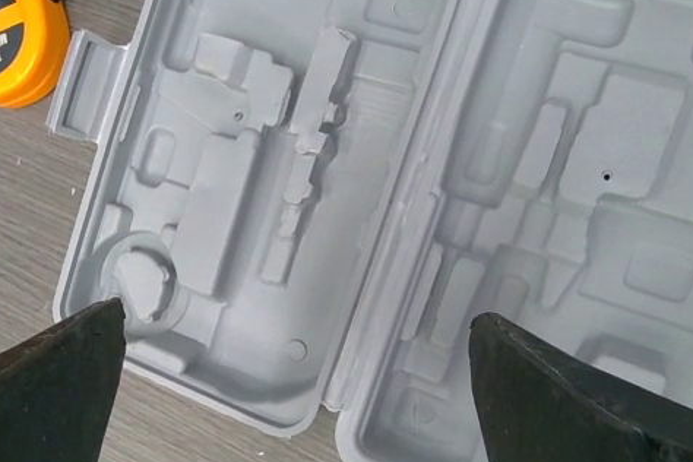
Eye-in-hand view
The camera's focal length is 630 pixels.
Input: Please report the left/right offset of the case at x=420, y=138 from the gripper. Give it in metres.
Output: Right 0.043 meters.
Input: From the camera, how far is the case at x=420, y=138, in metres?
Output: 0.223 meters.
